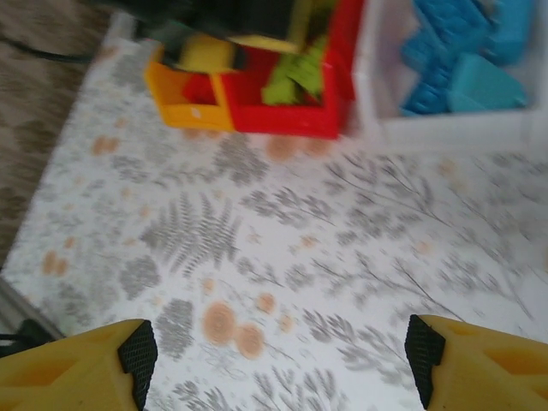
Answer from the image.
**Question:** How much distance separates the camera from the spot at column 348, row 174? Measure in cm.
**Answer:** 30.7 cm

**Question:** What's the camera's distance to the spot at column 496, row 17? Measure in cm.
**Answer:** 24.5 cm

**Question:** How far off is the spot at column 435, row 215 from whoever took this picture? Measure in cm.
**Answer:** 25.9 cm

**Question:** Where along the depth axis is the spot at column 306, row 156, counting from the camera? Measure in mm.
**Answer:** 336 mm

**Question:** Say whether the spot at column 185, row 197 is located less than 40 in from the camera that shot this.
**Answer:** yes

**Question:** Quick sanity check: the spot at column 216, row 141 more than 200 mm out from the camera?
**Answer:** yes

